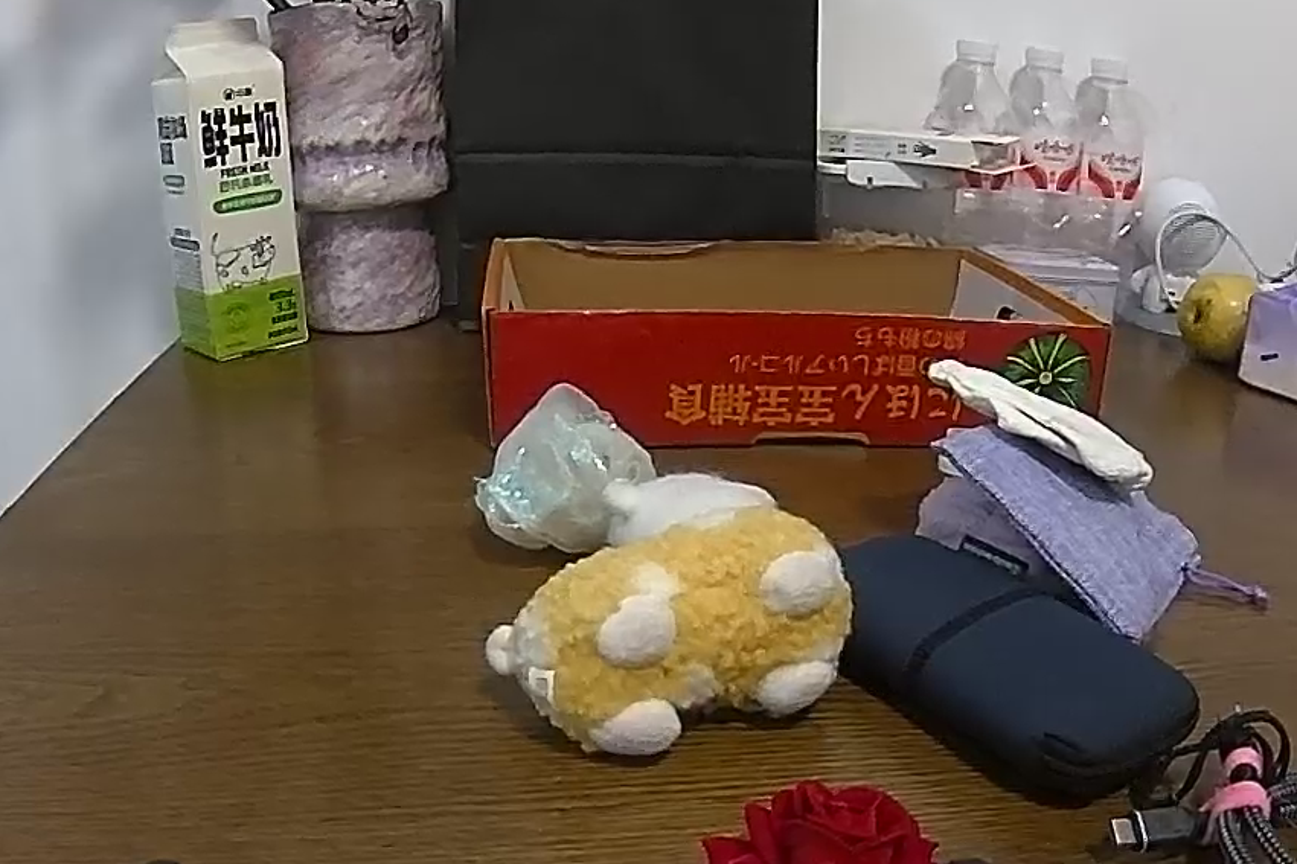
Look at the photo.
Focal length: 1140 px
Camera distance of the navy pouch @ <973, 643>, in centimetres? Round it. Maybe 34cm.
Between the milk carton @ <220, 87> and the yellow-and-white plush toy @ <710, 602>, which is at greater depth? My answer is the milk carton.
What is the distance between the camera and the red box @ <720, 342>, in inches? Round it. Depth: 21in.
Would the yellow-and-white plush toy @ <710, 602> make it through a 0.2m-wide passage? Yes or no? yes
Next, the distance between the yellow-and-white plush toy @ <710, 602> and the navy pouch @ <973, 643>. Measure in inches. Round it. Best guess: 3in.
